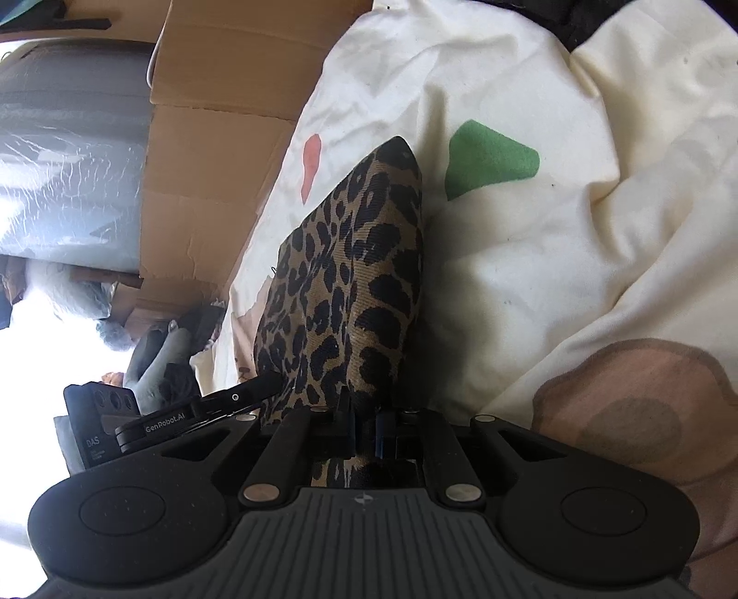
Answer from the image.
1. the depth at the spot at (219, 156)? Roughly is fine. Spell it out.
forty-four centimetres
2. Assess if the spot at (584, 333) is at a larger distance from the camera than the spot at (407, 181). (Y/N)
N
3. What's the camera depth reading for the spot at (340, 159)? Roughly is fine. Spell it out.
twenty-seven centimetres
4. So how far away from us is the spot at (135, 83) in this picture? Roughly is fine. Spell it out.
forty-three centimetres
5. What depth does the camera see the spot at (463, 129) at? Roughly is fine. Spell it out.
fifteen centimetres
